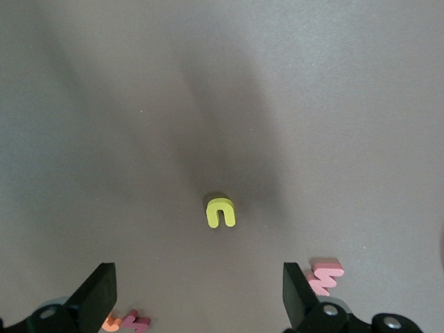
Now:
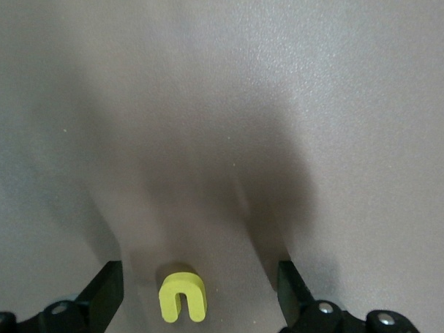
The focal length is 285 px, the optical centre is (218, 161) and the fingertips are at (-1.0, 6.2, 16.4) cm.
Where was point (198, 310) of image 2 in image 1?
[231, 220]
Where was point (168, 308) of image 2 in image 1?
[212, 219]
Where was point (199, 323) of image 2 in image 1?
[231, 227]
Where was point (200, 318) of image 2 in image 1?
[232, 224]
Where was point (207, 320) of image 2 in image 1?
[236, 225]
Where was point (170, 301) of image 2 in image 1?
[213, 215]
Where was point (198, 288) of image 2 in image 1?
[231, 206]
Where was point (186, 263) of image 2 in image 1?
[222, 192]
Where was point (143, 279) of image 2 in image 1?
[194, 203]
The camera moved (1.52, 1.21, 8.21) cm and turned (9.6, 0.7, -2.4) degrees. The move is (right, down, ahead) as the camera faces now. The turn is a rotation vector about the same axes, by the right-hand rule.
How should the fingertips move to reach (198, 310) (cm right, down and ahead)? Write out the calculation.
Same point in image 1: (231, 220)
Lens distortion: small
With the camera's turn undone = (231, 220) rotated by (-9.6, -0.7, 2.4) degrees = (224, 272)
Shift in y = 272 - 310 = -38 px
Pixels from centre = 272 - 161 = 111 px
Depth = (focal length * move down - pixels from centre * move ahead) / shift = (285 * 1.21 - 111 * 8.21) / (-38) = (344.85 - 911.31) / (-38) = -566.46 / (-38) = 14.9 cm
Right of the camera = (x - centre x) * depth / focal length = (198 - 218) * 14.9 / 285 = -1.0 cm
Down from the camera = (y - centre y) * depth / focal length = (310 - 161) * 14.9 / 285 = 7.8 cm
From the fingertips = (right, down, depth) - fingertips = (-1.0, 7.8, 14.9) - (-1.0, 6.2, 16.4) = (0.0, 1.6, -1.5) cm
Would closing now pinch that exact spot? maybe
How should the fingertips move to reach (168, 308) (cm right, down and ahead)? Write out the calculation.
Same point in image 1: (212, 219)
Lens distortion: small
With the camera's turn undone = (212, 219) rotated by (-9.6, -0.7, 2.4) degrees = (205, 271)
Shift in x = 205 - 168 = 37 px
Pixels from centre = 205 - 218 = -13 px
Depth = (focal length * move right - pixels from centre * move ahead) / shift = (285 * 1.52 - (-13) * 8.21) / 37 = (433.2 - (-106.73)) / 37 = 539.93 / 37 = 14.6 cm
Right of the camera = (x - centre x) * depth / focal length = (168 - 218) * 14.6 / 285 = -2.6 cm
Down from the camera = (y - centre y) * depth / focal length = (308 - 161) * 14.6 / 285 = 7.5 cm
From the fingertips = (right, down, depth) - fingertips = (-2.6, 7.5, 14.6) - (-1.0, 6.2, 16.4) = (-1.6, 1.3, -1.8) cm
Would closing now pinch that exact spot? maybe
